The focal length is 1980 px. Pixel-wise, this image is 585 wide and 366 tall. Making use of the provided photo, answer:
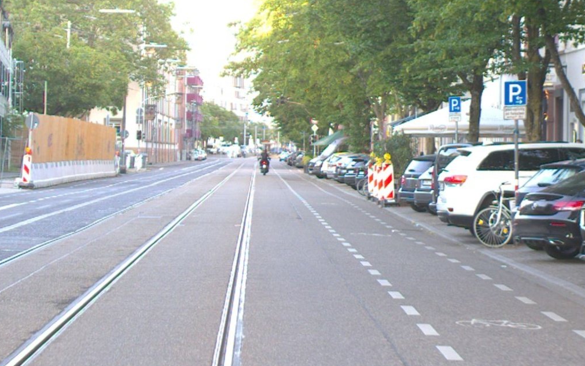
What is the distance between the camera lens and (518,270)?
27014 millimetres

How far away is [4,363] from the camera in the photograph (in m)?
14.0

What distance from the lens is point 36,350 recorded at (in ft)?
49.1

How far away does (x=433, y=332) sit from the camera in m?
17.2

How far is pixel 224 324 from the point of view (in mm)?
17249

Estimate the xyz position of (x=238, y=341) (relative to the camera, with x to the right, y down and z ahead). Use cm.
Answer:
(-43, 126, 1588)

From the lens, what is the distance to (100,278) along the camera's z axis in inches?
896

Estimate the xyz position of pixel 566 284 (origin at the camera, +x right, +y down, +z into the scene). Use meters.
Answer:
(3.36, 1.23, 24.28)

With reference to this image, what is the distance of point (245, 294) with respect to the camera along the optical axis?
20492 mm

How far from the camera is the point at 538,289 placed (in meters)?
23.2

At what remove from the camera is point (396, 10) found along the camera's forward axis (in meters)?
55.3
